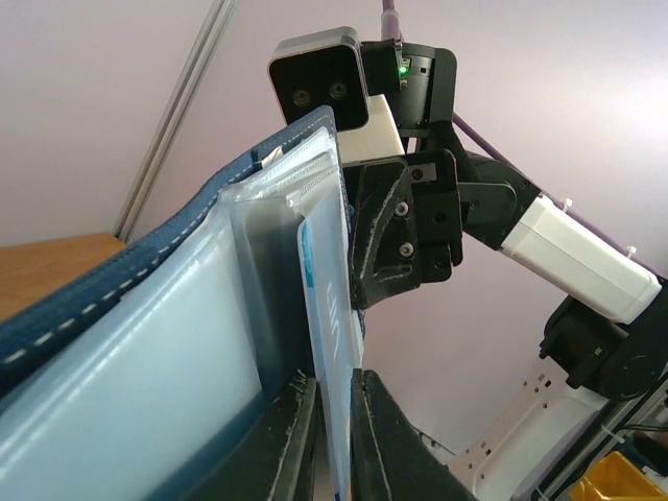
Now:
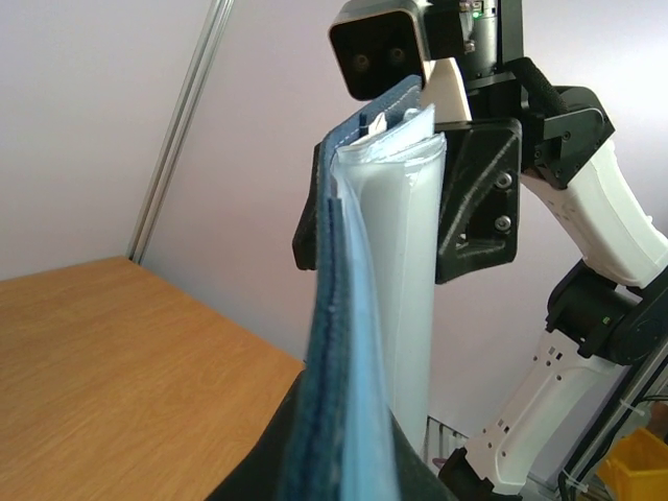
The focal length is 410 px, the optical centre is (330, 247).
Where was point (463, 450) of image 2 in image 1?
[445, 467]
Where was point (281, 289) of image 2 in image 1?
hidden
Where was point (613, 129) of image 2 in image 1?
moved
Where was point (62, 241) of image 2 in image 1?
[45, 214]
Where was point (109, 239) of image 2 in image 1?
[96, 215]
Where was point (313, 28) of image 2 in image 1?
[330, 15]
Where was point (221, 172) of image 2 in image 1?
[220, 156]
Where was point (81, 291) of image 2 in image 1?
[63, 269]
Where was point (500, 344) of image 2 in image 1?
[488, 359]
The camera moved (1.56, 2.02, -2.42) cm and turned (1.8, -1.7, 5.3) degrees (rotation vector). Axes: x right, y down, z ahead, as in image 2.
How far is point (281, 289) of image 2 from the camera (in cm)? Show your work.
Match in image 1: hidden, so can't triangulate
Estimated depth ≈ 86.7 cm
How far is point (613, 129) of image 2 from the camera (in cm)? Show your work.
Match in image 1: it moved, so can't triangulate
Estimated depth ≈ 28.6 cm
